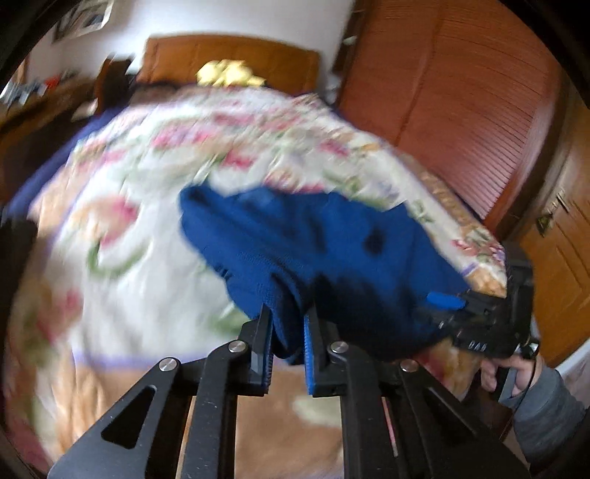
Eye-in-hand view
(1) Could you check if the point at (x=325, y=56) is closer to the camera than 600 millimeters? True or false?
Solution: False.
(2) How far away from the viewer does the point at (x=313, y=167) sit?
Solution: About 59.2 centimeters from the camera.
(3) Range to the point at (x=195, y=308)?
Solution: I'd estimate 23.3 centimeters.
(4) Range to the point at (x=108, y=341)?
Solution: The depth is 16.6 centimeters.
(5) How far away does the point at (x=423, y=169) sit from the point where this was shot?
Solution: Somewhere near 73.0 centimeters.
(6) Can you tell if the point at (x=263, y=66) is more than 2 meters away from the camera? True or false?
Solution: False.
